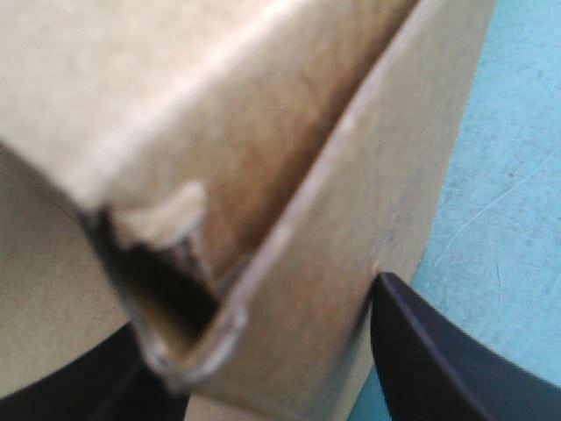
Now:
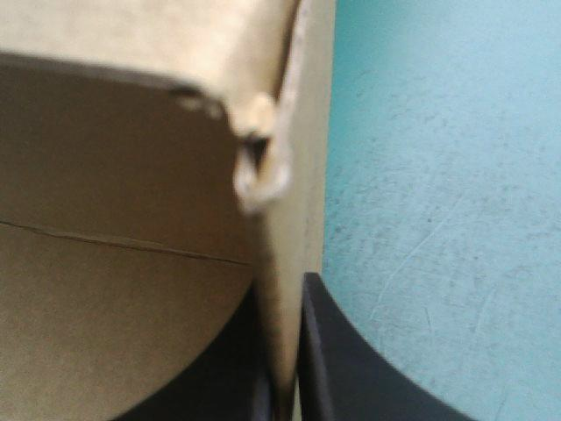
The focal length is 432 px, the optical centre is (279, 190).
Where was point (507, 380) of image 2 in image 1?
out of view
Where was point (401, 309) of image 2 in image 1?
[469, 261]
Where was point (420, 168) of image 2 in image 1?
[507, 120]
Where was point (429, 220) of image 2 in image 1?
[511, 174]
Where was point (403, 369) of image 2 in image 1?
[464, 321]
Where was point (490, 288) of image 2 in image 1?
out of view
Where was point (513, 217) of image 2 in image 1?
out of view
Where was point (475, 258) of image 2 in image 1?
[558, 219]
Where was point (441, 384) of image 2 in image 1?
[505, 340]
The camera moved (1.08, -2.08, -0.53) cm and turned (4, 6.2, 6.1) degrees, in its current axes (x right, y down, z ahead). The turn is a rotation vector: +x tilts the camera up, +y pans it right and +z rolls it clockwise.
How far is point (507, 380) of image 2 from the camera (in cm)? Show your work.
In image 1: out of view, so can't triangulate
Depth ~ 20.7 cm
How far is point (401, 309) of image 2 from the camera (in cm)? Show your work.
In image 1: (469, 261)
Lens distortion: small
Without the rotation = (469, 261) rotated by (-4, -6.2, -6.1) degrees = (425, 271)
Parallax in y = 271 - 309 = -38 px
Pixels from centre = 271 - 190 = 81 px
Depth = (focal length * move down - pixels from centre * move ahead) / parallax = (432 * (-2.08) - 81 * (-0.53)) / (-38) = (-898.56 - (-42.93)) / (-38) = -855.63 / (-38) = 22.5 cm
